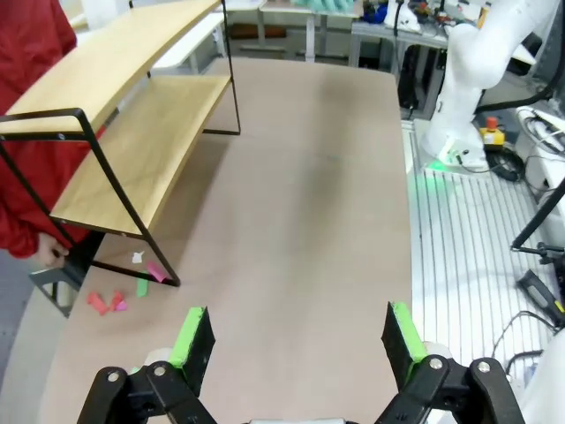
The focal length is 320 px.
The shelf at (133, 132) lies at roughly 0.519 metres from the camera.
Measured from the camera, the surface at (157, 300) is 0.506 metres away.
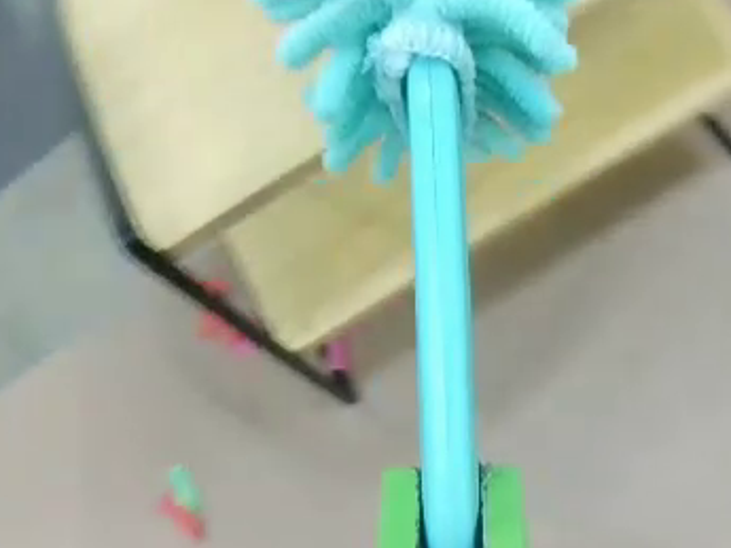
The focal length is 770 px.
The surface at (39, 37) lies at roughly 2.217 metres from the camera.
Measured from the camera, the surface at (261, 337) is 0.446 metres away.
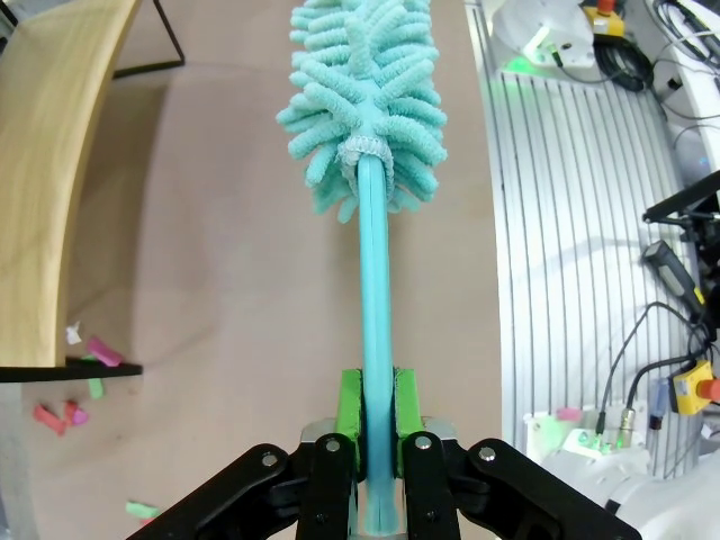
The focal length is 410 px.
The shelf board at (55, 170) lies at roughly 0.266 metres from the camera.
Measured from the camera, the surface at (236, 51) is 0.471 metres away.
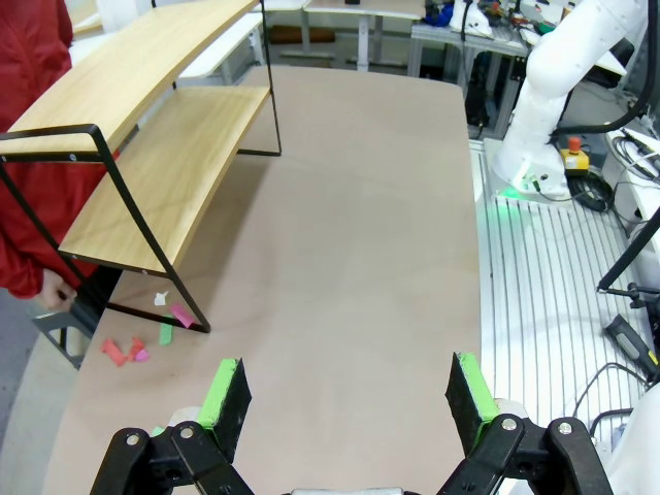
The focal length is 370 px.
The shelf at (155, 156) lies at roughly 0.515 metres from the camera.
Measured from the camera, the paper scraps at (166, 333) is 0.521 metres away.
